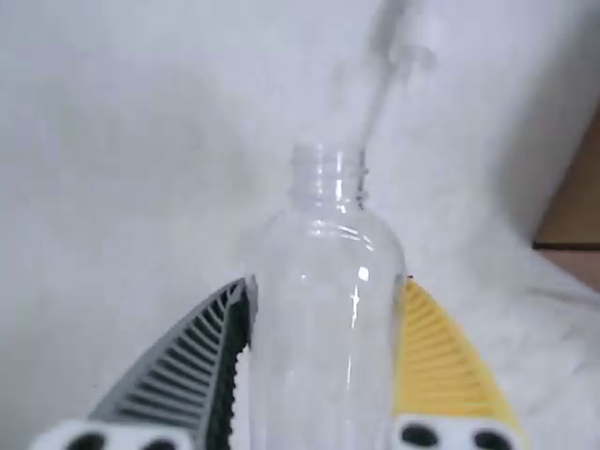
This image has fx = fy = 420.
pixel (470,220) z-depth ... 204 millimeters
pixel (25,63) range from camera ... 192 millimeters
3D dist pixel (25,63) to pixel (555,129) ... 254 millimeters
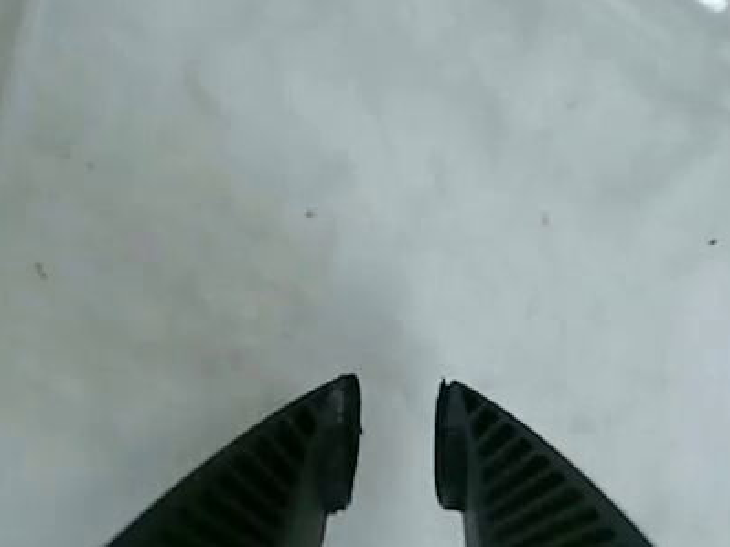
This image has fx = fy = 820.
pixel (688,386) z-depth ... 146 millimeters
pixel (216,189) range from camera ... 138 millimeters
3D dist pixel (216,189) to pixel (688,386) ... 90 millimeters
